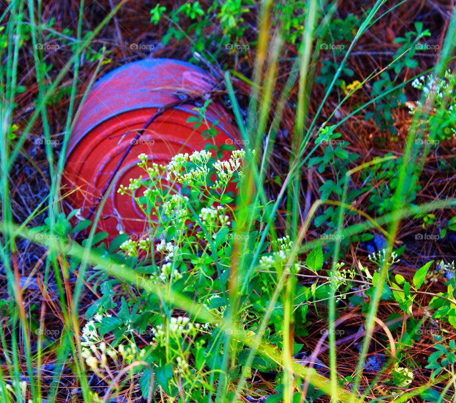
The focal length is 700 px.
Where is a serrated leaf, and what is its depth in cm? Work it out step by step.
Position in the image: (421, 274)
Edge pixels: (414, 286), (431, 260)
Size in pixels = sqrt((431 - 414)**2 + (286 - 260)**2) = 31 px
True size ~ 4.5 cm
Distance = focal length * true size / size in pixels = 700 * 4.5 / 31 = 101.6 cm
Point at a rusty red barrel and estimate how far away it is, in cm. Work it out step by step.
Position in the image: (122, 131)
Edge pixels: (75, 208), (192, 65)
Size in pixels = sqrt((192 - 75)**2 + (208 - 65)**2) = 185 px
True size ~ 36.4 cm
Distance = focal length * true size / size in pixels = 700 * 36.4 / 185 = 137.7 cm
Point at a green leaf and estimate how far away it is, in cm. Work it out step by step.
Position in the image: (164, 377)
Edge pixels: (163, 365), (167, 394)
Size in pixels = sqrt((167 - 163)**2 + (394 - 365)**2) = 29 px
True size ~ 3.9 cm
Distance = focal length * true size / size in pixels = 700 * 3.9 / 29 = 94.1 cm
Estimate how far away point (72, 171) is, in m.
1.384
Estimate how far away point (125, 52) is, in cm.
175.5
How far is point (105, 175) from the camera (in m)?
1.380
